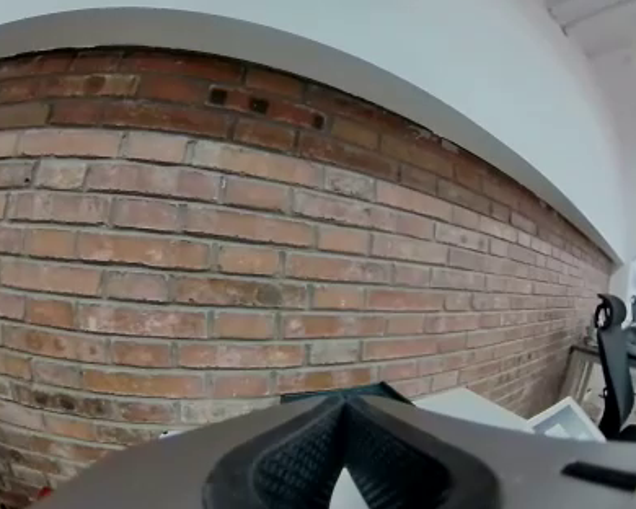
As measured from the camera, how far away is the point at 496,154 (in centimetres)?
53.1

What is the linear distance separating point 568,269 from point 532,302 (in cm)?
49.1

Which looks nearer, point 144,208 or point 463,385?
point 144,208

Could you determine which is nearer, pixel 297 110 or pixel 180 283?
pixel 180 283

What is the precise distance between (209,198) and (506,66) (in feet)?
2.809

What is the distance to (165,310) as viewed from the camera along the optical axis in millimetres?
391

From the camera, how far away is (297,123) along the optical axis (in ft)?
1.522

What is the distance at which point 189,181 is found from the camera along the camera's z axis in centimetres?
40.5

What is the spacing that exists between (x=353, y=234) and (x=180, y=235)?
0.325 meters

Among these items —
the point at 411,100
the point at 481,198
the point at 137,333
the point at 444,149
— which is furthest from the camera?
the point at 481,198

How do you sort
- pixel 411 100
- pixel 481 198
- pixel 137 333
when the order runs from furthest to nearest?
pixel 481 198
pixel 411 100
pixel 137 333

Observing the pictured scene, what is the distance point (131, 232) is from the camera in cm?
37.4

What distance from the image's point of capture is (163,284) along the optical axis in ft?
1.281

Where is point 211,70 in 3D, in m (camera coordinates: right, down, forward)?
(-0.210, -0.353, 0.407)

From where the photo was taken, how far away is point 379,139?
0.523 meters

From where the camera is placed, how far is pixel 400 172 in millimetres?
543

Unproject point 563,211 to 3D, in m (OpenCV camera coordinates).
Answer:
(1.018, -0.206, 0.746)

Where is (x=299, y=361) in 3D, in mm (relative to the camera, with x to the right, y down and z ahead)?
(-40, 213, 466)

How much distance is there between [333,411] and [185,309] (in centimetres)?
39.2

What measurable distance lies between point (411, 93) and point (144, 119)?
49.0 centimetres

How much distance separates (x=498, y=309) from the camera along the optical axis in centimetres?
68.6

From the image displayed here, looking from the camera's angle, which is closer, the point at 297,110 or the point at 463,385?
the point at 297,110

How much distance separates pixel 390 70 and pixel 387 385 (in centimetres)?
63.6
